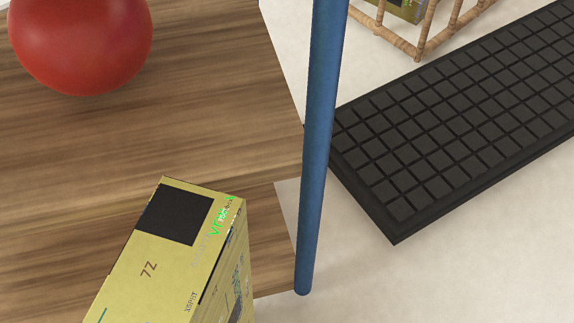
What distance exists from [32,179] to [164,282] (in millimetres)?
105

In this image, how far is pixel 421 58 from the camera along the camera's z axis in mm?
552

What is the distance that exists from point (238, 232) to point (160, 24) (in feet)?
0.531

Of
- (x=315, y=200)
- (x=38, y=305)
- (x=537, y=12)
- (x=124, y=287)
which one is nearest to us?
(x=124, y=287)

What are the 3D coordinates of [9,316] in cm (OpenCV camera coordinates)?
(-18.8, 10.5, 38.9)

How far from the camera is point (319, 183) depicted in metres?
0.296

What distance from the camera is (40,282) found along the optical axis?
15.90 inches

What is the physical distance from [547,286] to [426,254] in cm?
9.0

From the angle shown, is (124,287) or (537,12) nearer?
(124,287)

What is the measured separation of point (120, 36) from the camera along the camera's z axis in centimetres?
27.4

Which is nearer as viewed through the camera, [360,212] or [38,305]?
[38,305]

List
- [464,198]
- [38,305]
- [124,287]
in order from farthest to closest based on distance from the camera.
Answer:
[464,198]
[38,305]
[124,287]

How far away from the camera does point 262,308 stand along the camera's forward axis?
40.9cm

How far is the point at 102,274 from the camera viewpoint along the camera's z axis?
16.06 inches

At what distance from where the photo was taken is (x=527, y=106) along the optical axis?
0.505m

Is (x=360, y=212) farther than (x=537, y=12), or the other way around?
(x=537, y=12)

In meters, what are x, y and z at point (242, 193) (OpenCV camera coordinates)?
(-0.035, 0.025, 0.450)

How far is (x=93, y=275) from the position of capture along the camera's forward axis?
1.337ft

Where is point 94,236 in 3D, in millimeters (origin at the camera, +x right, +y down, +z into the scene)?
(-142, 56, 425)

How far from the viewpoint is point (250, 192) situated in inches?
17.75

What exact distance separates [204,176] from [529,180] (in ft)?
1.021

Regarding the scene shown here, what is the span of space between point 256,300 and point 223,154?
0.160 metres
